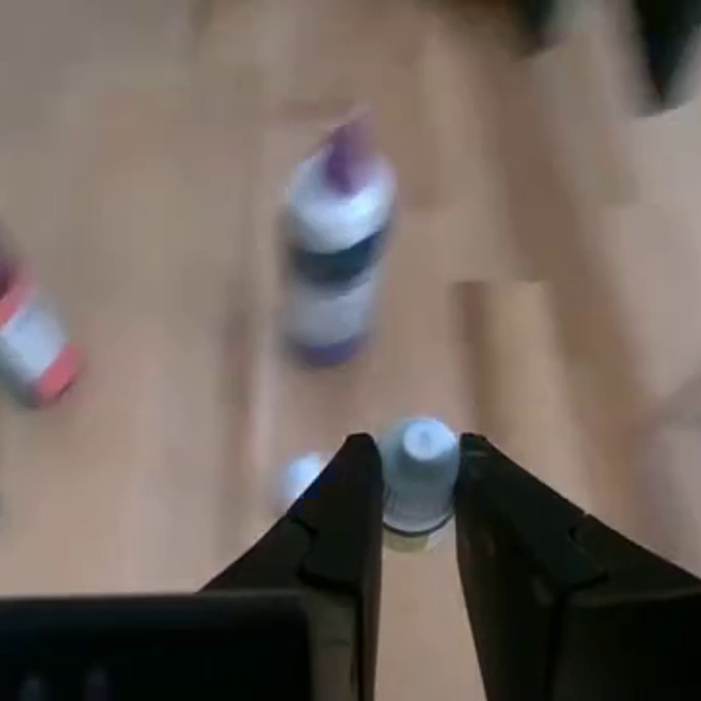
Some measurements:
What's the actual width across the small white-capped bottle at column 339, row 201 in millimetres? Approx. 31 mm
